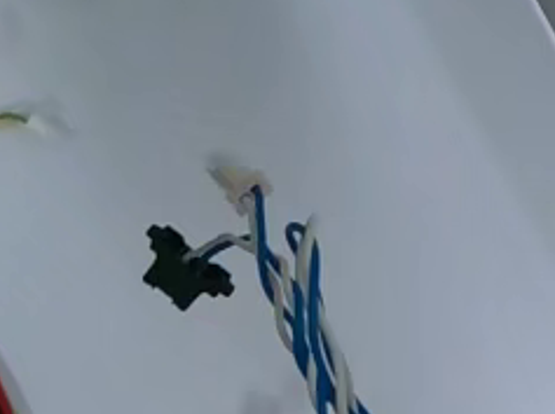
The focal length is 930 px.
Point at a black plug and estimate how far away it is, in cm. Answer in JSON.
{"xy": [176, 265], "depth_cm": 24.0}
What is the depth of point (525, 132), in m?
0.226
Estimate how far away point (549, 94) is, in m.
0.224
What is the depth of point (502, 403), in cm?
24.0
